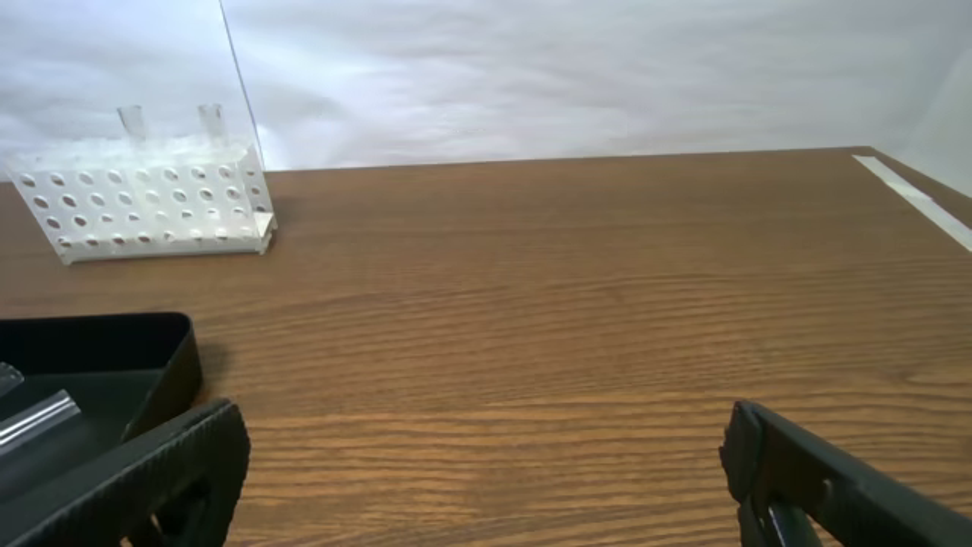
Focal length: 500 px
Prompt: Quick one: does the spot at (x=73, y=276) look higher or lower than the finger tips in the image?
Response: The spot at (x=73, y=276) is higher in the image.

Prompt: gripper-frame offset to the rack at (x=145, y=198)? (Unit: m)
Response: Using the gripper's own axes, the move from the fingertips to the rack at (x=145, y=198) is 0.287 metres left, 0.062 metres down and 0.314 metres forward.

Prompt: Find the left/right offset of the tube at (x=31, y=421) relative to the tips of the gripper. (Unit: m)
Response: Seen from the wrist camera, the tube at (x=31, y=421) is offset from the fingertips by 0.270 metres left.

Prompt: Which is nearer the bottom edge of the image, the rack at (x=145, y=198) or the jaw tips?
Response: The jaw tips are nearer the bottom of the image than the rack at (x=145, y=198).

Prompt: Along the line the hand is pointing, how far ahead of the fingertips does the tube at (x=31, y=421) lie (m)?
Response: Looking down the gripper's axis, the fingertips are behind the tube at (x=31, y=421) by 0.139 metres.

